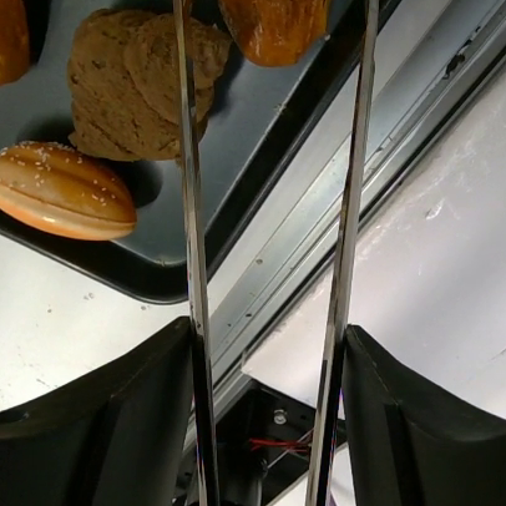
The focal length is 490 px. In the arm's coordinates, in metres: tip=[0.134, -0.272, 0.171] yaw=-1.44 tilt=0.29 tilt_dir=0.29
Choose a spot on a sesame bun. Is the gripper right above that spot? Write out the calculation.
Sesame bun: at (56, 192)
Where the gripper would land: (289, 164)
Gap right in the image ≈ -0.120 m
Gap up in the image ≈ -0.009 m
Image right, in the arm's axes = (cos(yaw), sin(yaw)) = (cos(-1.44), sin(-1.44)) = (0.130, -0.991)
Image up, in the arm's axes = (-sin(yaw), cos(yaw)) = (0.991, 0.130)
Move = gap right * image right + gap up * image up = -0.120 * (0.130, -0.991) + (-0.009) * (0.991, 0.130) = (-0.025, 0.118) m
New position = tip + move = (0.134, -0.272) + (-0.025, 0.118) = (0.109, -0.154) m
Length of the move = sqrt((-0.025)^2 + 0.118^2) = 0.121 m
Lined up (within 0.02 m)? 0.121 >= 0.02, so no
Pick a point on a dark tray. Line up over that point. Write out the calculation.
Dark tray: at (156, 281)
Where the gripper would land: (289, 164)
Gap right in the image ≈ -0.089 m
Gap up in the image ≈ -0.089 m
Image right, in the arm's axes = (cos(yaw), sin(yaw)) = (cos(-1.44), sin(-1.44)) = (0.130, -0.991)
Image up, in the arm's axes = (-sin(yaw), cos(yaw)) = (0.991, 0.130)
Move = gap right * image right + gap up * image up = -0.089 * (0.130, -0.991) + (-0.089) * (0.991, 0.130) = (-0.100, 0.077) m
New position = tip + move = (0.134, -0.272) + (-0.100, 0.077) = (0.034, -0.195) m
Length of the move = sqrt((-0.100)^2 + 0.077^2) = 0.126 m
Lined up before moving (within 0.02 m)? 0.126 >= 0.02, so no
